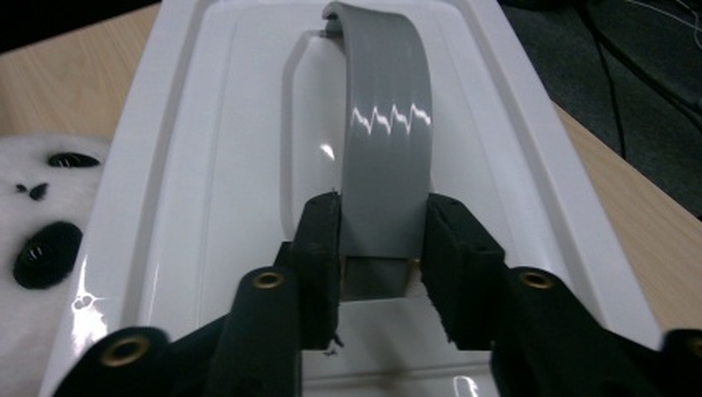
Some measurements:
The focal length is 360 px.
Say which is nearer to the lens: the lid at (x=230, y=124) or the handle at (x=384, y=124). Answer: the handle
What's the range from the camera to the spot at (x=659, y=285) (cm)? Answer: approx. 25.7 centimetres
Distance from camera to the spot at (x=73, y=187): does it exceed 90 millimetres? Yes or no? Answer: yes
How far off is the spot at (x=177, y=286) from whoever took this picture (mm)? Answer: approx. 150 millimetres
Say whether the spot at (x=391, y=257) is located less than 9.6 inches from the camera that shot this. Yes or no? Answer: yes
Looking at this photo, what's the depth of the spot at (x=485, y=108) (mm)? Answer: approx. 219 millimetres
